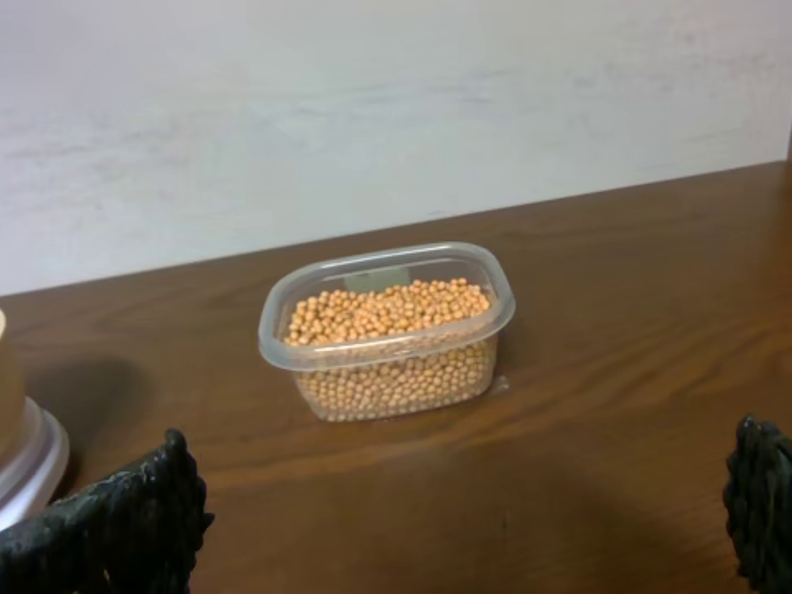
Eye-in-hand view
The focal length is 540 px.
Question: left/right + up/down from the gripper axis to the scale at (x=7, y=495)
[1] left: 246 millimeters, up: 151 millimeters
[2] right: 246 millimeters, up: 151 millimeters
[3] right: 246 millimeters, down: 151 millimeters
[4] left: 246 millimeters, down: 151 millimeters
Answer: 4

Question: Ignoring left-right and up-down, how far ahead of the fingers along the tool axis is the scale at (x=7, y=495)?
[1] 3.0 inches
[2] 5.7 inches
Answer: 2

